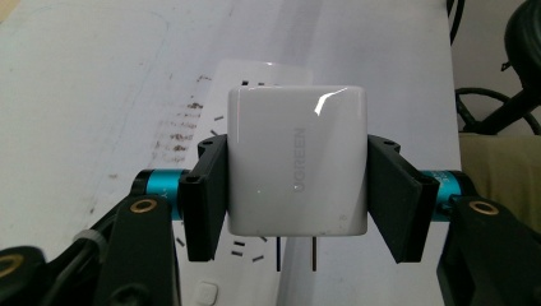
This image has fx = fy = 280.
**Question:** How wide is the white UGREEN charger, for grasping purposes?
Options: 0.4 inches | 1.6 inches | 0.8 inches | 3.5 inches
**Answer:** 1.6 inches

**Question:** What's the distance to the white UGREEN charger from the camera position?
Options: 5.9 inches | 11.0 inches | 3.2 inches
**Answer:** 3.2 inches

